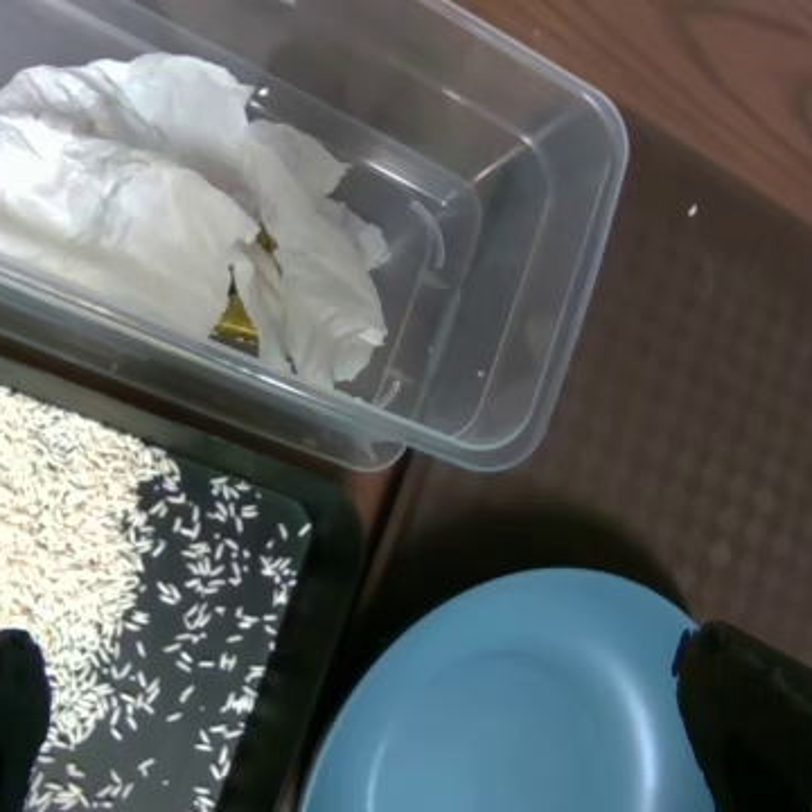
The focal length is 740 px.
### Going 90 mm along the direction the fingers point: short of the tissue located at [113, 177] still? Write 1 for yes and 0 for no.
1

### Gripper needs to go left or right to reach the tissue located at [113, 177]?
left

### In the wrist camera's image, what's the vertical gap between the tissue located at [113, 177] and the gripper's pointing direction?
up 38 mm

